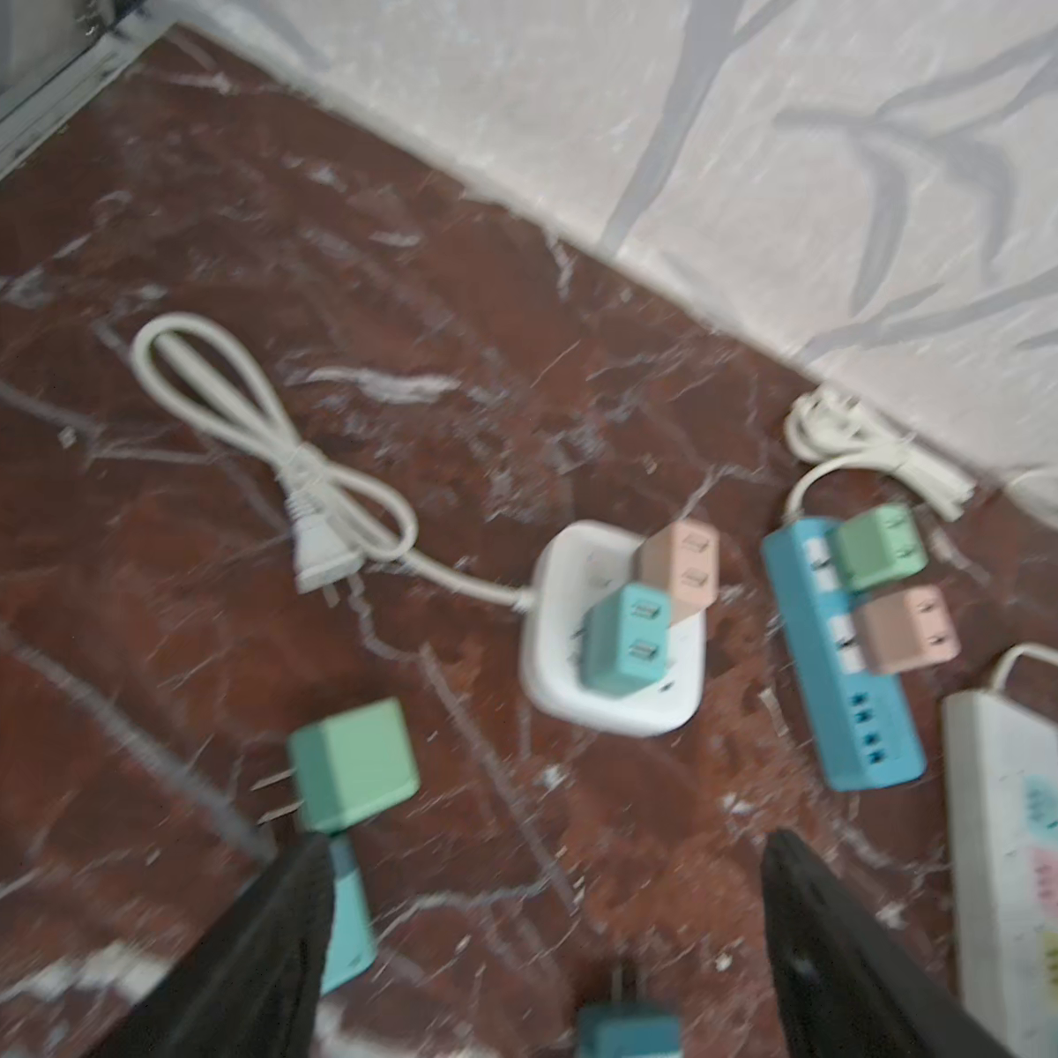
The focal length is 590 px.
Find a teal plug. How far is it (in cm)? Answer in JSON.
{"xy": [624, 633], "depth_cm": 26.8}
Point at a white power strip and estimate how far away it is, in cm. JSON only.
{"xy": [1018, 872], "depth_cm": 36.4}
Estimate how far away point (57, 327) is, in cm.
30.0
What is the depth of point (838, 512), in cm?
46.7
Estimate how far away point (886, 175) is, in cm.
41.9
